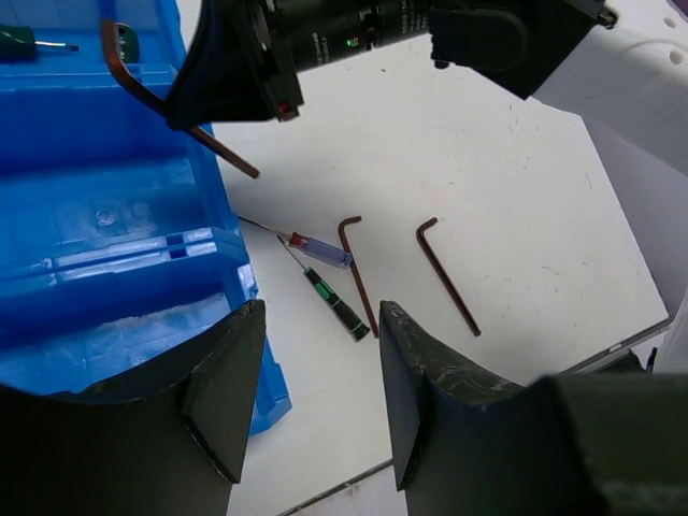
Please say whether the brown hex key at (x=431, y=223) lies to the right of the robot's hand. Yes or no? yes
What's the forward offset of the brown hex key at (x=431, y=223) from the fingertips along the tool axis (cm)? 31.3 centimetres
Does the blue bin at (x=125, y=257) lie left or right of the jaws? left
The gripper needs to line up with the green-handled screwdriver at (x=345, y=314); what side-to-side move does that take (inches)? right 0.6 inches
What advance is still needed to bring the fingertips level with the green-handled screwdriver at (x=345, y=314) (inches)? 6.7 inches
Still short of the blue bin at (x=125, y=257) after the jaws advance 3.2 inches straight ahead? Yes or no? yes
